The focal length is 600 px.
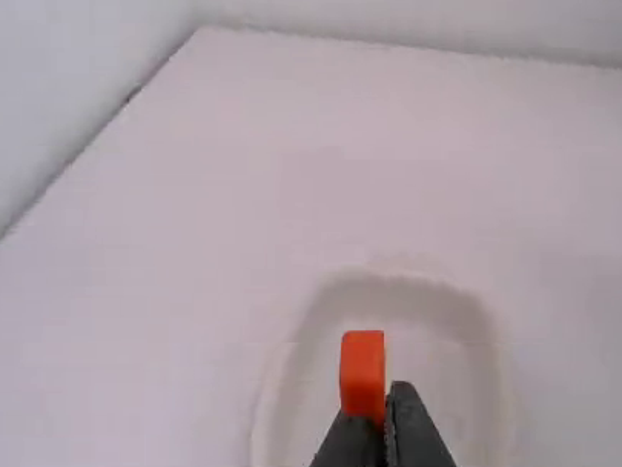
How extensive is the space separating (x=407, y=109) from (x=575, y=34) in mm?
311

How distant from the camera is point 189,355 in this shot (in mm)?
433

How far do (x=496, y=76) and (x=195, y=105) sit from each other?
405 mm

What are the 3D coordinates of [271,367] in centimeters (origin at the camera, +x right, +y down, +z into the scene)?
(-2.5, 8.6, 39.5)

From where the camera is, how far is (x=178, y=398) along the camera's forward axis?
40.6 centimetres

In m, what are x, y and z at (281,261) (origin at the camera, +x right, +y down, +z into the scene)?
(-0.023, 0.023, 0.506)

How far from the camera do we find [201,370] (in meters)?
0.423

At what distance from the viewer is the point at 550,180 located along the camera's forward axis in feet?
1.976

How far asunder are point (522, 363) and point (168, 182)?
0.365 meters

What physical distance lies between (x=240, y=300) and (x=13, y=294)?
17.0cm

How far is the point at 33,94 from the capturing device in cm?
56.7

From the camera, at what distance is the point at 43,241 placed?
1.728 feet

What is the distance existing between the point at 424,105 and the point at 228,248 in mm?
340

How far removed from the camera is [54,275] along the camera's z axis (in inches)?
19.49

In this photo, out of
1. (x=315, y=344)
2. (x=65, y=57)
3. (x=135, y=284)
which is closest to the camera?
(x=315, y=344)

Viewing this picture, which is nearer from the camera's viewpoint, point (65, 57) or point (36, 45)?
point (36, 45)

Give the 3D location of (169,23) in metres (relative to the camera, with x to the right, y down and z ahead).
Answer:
(-0.190, -0.285, 0.822)

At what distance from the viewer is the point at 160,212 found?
1.826ft

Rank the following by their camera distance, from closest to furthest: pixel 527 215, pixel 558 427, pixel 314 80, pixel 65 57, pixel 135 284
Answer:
pixel 558 427, pixel 135 284, pixel 527 215, pixel 65 57, pixel 314 80

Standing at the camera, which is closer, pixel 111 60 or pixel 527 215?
pixel 527 215

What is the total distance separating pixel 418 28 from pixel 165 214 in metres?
0.508

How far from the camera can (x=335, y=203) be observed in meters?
0.568

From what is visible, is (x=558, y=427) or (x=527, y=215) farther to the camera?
(x=527, y=215)
